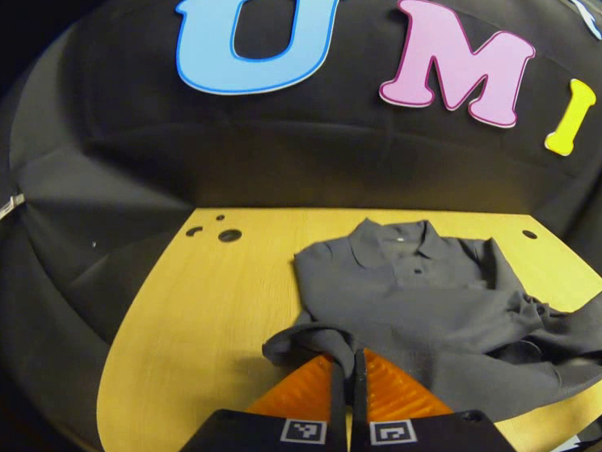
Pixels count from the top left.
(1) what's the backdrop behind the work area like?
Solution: It's a black fabric-like sheet with big colourful letters on it.
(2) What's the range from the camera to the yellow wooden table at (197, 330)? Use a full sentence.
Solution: From where the picture was taken, the yellow wooden table at (197, 330) is about 0.353m away.
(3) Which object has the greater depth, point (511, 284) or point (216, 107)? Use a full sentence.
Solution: Comparing point (216, 107) and point (511, 284), the more distant object is point (216, 107).
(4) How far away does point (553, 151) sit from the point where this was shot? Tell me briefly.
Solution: Along the camera's viewing axis, point (553, 151) is 0.438m out.
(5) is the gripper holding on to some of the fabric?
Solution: yes, it's pinching a bit of it
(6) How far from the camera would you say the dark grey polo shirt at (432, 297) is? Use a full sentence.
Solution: Relative to the camera, the dark grey polo shirt at (432, 297) sits at a depth of 0.349m.
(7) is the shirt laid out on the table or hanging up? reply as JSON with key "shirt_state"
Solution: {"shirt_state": "laid out on the table"}
